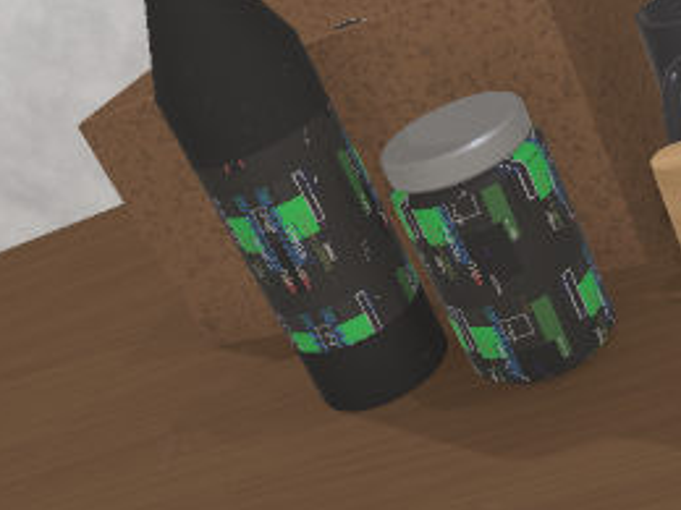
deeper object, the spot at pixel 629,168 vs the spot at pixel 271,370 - The spot at pixel 271,370
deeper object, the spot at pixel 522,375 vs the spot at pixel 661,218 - The spot at pixel 661,218
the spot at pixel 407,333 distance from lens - 53 cm
